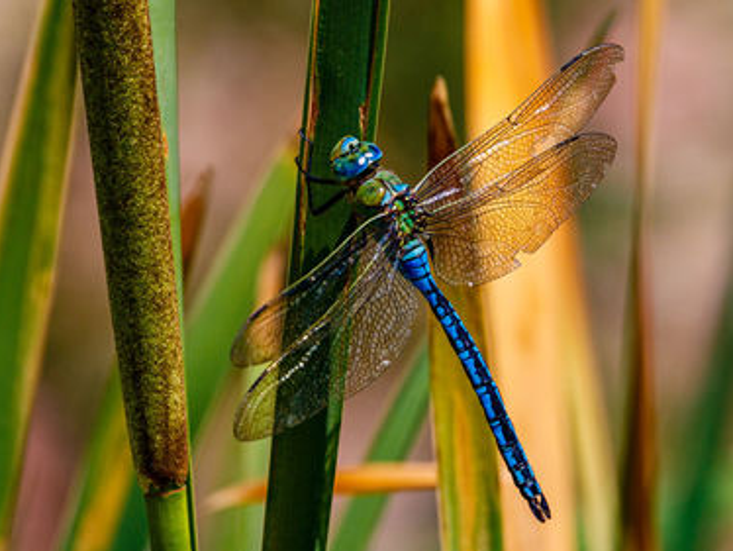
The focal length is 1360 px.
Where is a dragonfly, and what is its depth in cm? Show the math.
Pixel: (428, 251)
Edges: (236, 436), (620, 59)
Size in the image = √((620 - 236)² + (436 - 59)²) = 538 px
Actual size ≈ 9.2 cm
Depth = focal length × actual size / size in the image = 1360 × 9.2 / 538 = 23.3 cm
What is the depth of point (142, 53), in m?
0.150
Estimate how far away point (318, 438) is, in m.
0.172
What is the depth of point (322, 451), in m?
0.171
